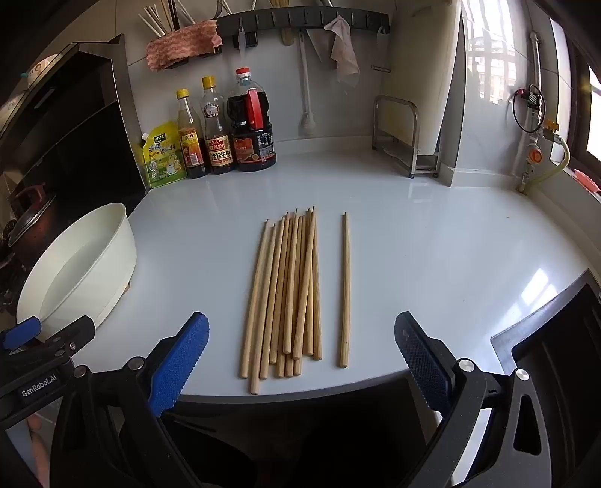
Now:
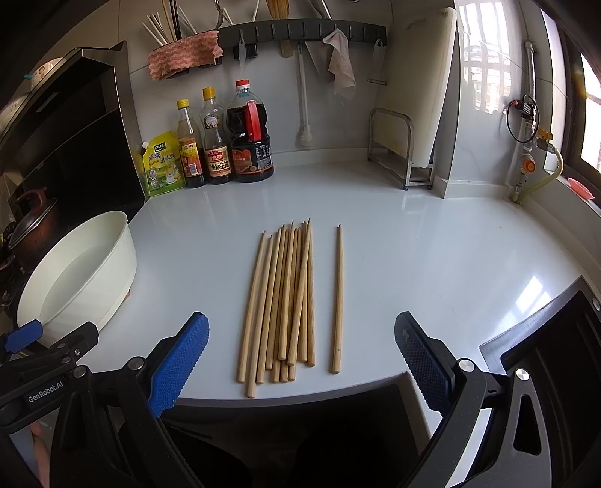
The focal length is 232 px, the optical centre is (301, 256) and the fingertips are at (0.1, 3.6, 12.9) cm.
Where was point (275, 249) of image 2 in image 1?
[278, 238]
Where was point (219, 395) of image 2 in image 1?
[222, 391]
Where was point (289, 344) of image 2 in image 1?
[294, 337]
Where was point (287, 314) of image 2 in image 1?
[291, 306]
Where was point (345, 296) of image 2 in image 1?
[352, 286]
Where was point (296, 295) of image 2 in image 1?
[301, 286]
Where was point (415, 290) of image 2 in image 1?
[422, 281]
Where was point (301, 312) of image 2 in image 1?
[306, 304]
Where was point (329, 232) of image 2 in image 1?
[335, 220]
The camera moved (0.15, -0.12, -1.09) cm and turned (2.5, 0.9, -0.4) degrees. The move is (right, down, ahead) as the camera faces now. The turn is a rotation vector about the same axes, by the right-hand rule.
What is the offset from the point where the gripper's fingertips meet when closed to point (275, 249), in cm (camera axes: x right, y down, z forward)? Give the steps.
Match in image 1: (278, 238)
Lens distortion: small
With the camera's turn undone = (278, 238) rotated by (-2.5, -0.9, 0.4) degrees = (274, 248)
Parallax in x = 274 - 275 = -1 px, too small to triangulate
Depth by eye ≈ 32.9 cm
Right of the camera = (x - centre x) · depth / focal length = (275 - 301) · 32.9 / 232 = -3.7 cm
Down from the camera = (y - centre y) · depth / focal length = (249 - 256) · 32.9 / 232 = -1.0 cm
From the fingertips = (right, down, depth) - fingertips = (-3.7, -1.0, 32.9) - (0.1, 3.6, 12.9) = (-3.8, -4.6, 20.0) cm
Between the fingers? no
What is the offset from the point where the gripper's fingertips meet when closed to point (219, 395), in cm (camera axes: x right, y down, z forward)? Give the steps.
Match in image 1: (222, 391)
Lens distortion: too large to triangulate
Depth by eye ≈ 17.8 cm
Right of the camera ≈ -7.6 cm
Down from the camera ≈ 13.0 cm
From the fingertips = (right, down, depth) - fingertips = (-7.6, 13.0, 17.8) - (0.1, 3.6, 12.9) = (-7.7, 9.4, 4.9) cm
Between the fingers? no
